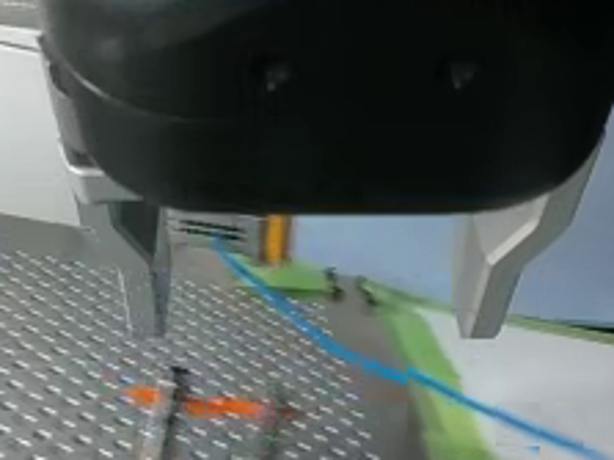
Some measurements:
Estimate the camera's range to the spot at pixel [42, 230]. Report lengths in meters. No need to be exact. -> 0.63 m
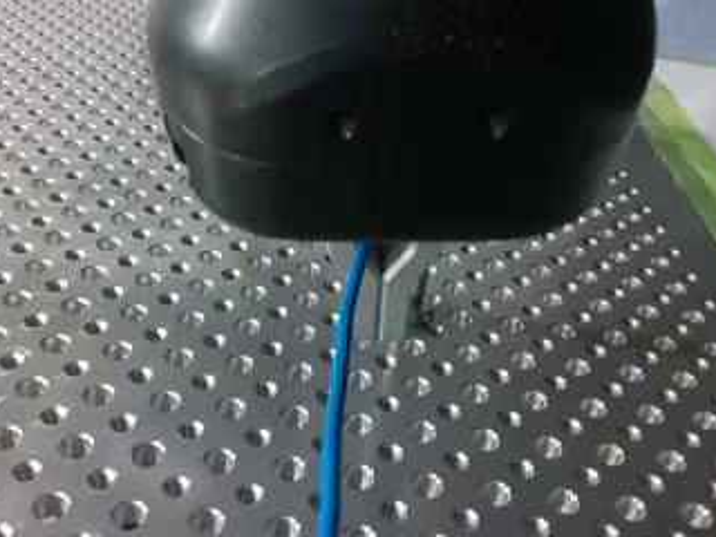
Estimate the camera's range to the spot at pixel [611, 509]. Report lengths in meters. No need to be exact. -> 0.20 m
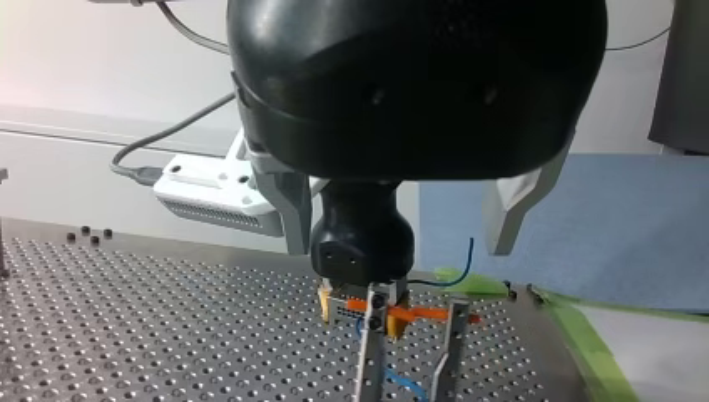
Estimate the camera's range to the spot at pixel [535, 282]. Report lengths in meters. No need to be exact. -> 0.67 m
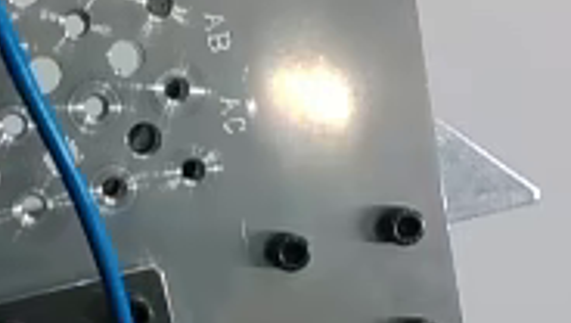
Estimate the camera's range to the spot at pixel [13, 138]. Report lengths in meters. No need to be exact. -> 0.22 m
